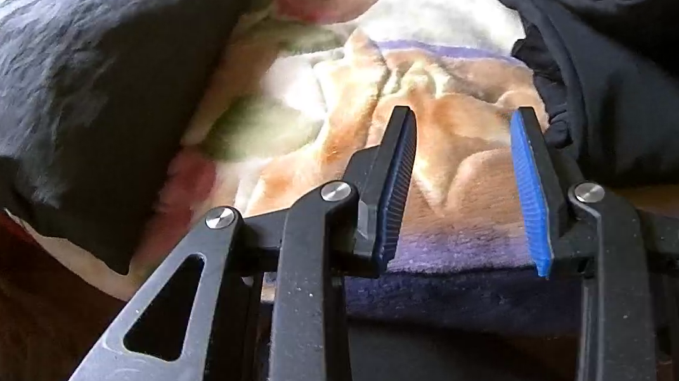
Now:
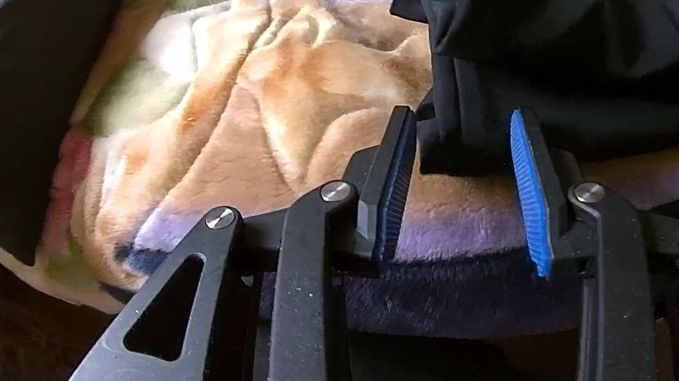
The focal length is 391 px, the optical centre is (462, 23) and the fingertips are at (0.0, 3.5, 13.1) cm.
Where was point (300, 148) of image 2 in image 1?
[440, 179]
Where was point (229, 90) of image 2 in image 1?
[366, 130]
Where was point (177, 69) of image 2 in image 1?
[307, 108]
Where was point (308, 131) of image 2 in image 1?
[446, 166]
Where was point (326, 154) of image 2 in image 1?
[461, 184]
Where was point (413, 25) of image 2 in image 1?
[512, 81]
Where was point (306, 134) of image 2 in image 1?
[444, 168]
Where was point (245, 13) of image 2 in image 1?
[363, 62]
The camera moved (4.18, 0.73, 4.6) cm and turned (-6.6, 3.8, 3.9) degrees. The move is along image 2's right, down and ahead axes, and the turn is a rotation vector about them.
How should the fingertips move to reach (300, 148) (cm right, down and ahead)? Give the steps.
Same point in image 1: (440, 179)
Lens distortion: too large to triangulate
Depth ≈ 12.8 cm
Right of the camera ≈ -5.9 cm
Down from the camera ≈ 4.5 cm
Offset = (right, down, depth) - fingertips = (-5.9, 4.5, 12.8) - (0.0, 3.5, 13.1) = (-5.9, 1.0, -0.3) cm
Between the fingers? no
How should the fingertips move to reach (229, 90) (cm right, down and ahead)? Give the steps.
Same point in image 1: (366, 130)
Lens distortion: too large to triangulate
Depth ≈ 14.3 cm
Right of the camera ≈ -9.9 cm
Down from the camera ≈ 2.9 cm
Offset = (right, down, depth) - fingertips = (-9.9, 2.9, 14.3) - (0.0, 3.5, 13.1) = (-9.9, -0.6, 1.2) cm
Between the fingers? no
